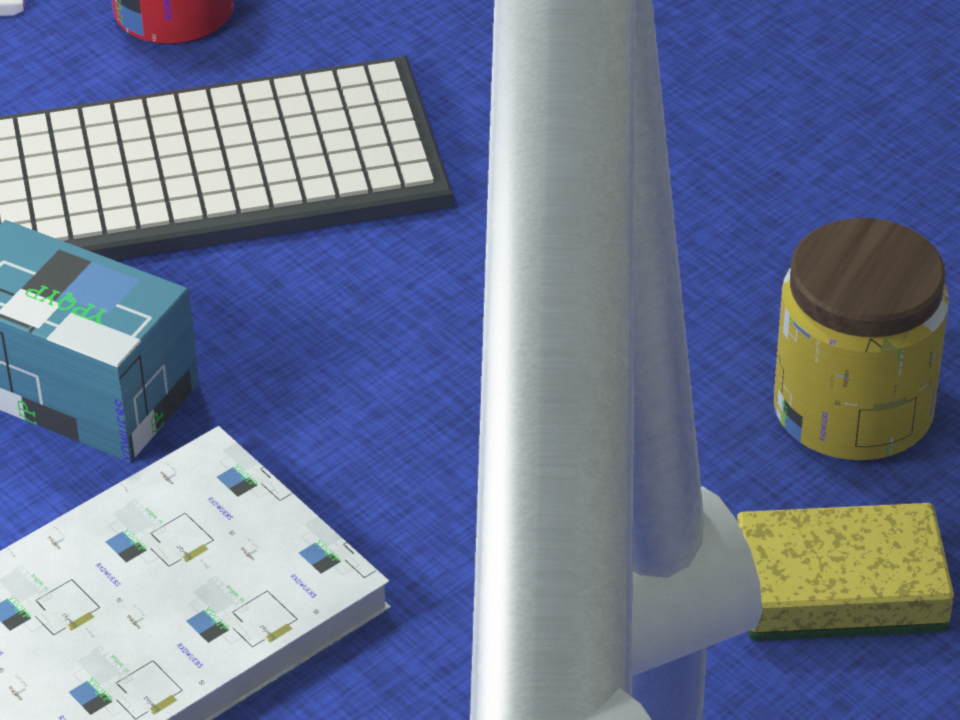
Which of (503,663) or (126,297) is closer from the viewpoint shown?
(503,663)

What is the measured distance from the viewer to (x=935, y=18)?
1832 millimetres

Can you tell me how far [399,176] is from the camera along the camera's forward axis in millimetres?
1709

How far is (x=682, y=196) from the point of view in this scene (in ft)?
5.626

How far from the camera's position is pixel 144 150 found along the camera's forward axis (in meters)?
1.724

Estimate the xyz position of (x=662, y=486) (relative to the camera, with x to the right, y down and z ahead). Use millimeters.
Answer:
(74, 51, 1211)

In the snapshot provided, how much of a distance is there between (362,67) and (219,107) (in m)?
0.090

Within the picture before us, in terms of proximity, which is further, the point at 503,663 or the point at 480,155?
the point at 480,155

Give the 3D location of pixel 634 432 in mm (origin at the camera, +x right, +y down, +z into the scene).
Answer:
(62, 29, 1196)

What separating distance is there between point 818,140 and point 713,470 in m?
0.278

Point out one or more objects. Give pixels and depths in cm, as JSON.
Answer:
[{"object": "jar", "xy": [860, 339], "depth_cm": 150.0}]

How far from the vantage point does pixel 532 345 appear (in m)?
0.971

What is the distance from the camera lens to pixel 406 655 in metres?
1.469

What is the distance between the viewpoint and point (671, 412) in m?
1.197

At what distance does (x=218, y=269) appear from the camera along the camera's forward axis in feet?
5.495

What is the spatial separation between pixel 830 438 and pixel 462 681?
24.0 centimetres

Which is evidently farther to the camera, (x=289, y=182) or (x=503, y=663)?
(x=289, y=182)

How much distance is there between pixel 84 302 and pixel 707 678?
0.379 meters
